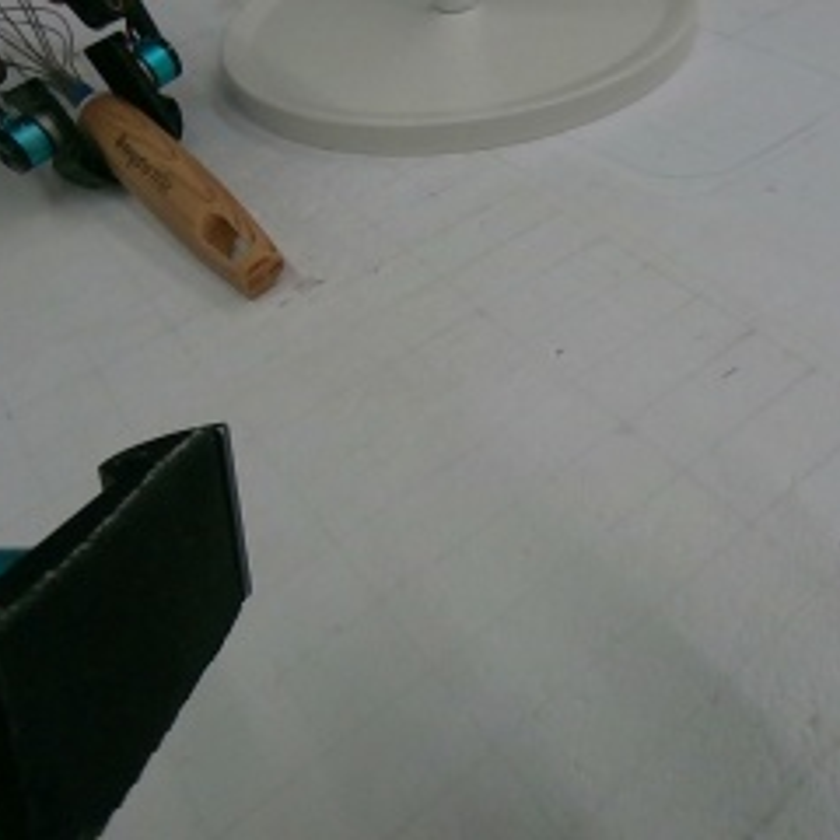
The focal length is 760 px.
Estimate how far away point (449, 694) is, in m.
0.145
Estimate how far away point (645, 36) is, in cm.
29.9
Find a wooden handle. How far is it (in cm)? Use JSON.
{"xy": [169, 180], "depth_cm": 24.3}
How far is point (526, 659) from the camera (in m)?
0.148
